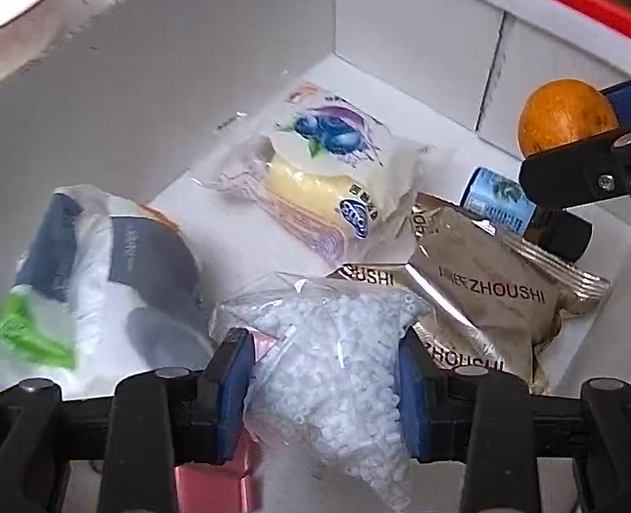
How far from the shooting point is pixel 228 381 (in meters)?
0.119

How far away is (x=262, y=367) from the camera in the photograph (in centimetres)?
14.3

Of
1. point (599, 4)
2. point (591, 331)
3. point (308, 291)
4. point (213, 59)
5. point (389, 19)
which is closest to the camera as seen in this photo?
point (308, 291)

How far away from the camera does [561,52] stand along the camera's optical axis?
246 mm

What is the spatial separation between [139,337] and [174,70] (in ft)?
0.441

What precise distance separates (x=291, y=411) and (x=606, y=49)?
7.71 inches

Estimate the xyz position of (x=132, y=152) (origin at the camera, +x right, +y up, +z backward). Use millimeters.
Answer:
(-82, 46, -267)

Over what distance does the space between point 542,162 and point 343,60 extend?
0.203 m

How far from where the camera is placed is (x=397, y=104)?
33.3 centimetres

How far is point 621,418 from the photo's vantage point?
84 mm

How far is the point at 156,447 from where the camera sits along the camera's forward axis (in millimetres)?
81

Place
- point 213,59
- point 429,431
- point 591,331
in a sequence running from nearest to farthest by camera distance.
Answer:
point 429,431
point 591,331
point 213,59

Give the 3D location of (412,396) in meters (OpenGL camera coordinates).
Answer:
(0.019, -0.028, -0.119)

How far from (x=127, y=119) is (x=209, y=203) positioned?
0.204ft

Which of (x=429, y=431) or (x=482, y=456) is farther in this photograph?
(x=429, y=431)

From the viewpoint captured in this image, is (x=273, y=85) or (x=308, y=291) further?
(x=273, y=85)

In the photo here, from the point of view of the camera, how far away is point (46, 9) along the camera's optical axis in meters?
0.265

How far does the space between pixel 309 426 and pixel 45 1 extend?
238 mm

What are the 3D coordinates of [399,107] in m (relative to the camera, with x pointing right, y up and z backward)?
(0.046, 0.081, -0.332)

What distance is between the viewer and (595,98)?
180 mm

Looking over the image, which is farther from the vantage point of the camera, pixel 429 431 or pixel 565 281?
pixel 565 281

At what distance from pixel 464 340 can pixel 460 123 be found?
14.7cm

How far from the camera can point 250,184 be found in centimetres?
28.1
